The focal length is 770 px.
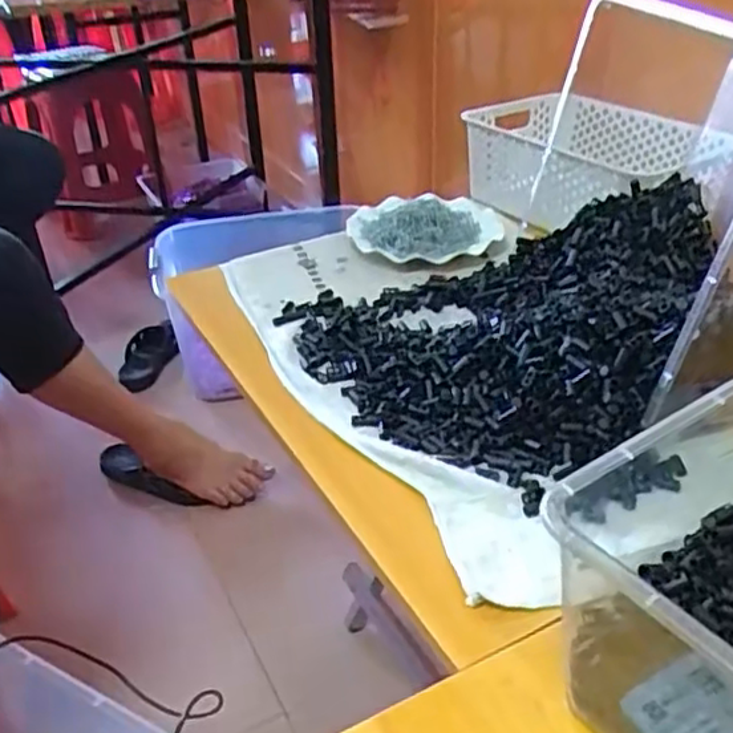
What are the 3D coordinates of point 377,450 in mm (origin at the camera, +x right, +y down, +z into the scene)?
(9, 67, 613)

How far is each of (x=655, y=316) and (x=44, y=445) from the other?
1299 mm

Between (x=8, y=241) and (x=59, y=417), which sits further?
(x=59, y=417)

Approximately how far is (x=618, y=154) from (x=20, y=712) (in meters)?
0.909

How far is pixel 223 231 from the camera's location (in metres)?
1.530

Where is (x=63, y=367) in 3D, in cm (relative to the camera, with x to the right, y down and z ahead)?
(-43.5, 0.1, 110.3)

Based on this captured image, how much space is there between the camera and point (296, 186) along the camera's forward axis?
2.224 meters

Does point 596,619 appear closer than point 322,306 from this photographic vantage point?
Yes

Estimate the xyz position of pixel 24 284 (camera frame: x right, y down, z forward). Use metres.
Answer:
(-0.468, -0.112, 1.052)

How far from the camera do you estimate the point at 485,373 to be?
2.126 feet

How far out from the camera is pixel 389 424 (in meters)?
0.630

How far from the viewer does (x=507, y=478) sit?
579 mm

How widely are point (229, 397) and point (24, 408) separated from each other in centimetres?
46.9

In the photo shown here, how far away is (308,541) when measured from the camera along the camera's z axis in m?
1.239

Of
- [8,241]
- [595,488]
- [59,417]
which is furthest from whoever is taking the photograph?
[59,417]

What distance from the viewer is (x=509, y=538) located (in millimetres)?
537

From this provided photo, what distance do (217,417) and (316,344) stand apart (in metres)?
0.778

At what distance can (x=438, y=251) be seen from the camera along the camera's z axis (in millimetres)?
862

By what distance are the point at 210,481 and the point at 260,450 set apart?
25.9 centimetres

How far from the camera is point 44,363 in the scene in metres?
1.094

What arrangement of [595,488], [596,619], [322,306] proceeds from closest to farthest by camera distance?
[596,619] < [595,488] < [322,306]

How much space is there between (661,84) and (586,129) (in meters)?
0.121

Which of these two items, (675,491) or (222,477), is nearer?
(675,491)
